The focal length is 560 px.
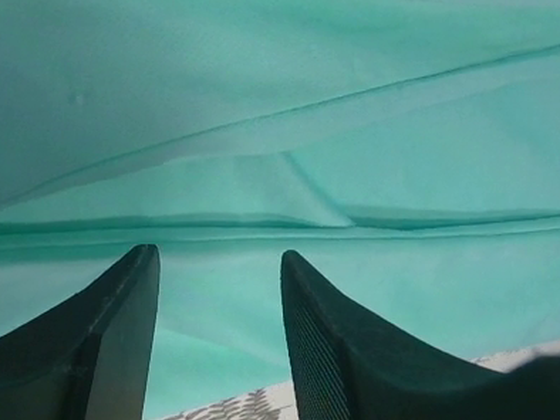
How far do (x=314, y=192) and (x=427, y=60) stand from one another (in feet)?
0.206

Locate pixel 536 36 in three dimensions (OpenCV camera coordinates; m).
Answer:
(0.097, -0.066, 0.219)

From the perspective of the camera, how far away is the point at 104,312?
0.094 m

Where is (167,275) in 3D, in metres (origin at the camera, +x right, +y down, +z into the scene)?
(-0.043, 0.025, 0.211)

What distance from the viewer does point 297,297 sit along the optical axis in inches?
4.43

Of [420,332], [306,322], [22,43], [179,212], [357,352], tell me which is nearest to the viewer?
[357,352]

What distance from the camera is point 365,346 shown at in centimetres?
8.3

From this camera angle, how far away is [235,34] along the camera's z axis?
0.568 ft

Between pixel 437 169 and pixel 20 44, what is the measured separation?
16.7 cm

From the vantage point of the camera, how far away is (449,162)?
24.0 centimetres

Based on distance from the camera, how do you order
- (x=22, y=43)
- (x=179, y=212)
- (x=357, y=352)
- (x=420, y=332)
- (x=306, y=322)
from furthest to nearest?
(x=420, y=332), (x=179, y=212), (x=22, y=43), (x=306, y=322), (x=357, y=352)

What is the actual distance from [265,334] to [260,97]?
11.2 cm

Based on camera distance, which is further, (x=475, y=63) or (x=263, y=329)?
(x=263, y=329)

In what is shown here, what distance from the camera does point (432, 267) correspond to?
0.894ft

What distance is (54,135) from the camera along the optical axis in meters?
0.153

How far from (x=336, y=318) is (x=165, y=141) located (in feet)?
0.345

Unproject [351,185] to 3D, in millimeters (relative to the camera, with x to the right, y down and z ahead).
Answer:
(28, -10, 223)

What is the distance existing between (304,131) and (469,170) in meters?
0.085

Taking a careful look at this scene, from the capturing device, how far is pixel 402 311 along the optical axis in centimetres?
28.0

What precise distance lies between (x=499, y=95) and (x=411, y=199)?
0.176ft

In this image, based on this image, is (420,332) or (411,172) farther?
(420,332)

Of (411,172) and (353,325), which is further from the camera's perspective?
(411,172)

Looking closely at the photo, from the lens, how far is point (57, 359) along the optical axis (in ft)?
0.238
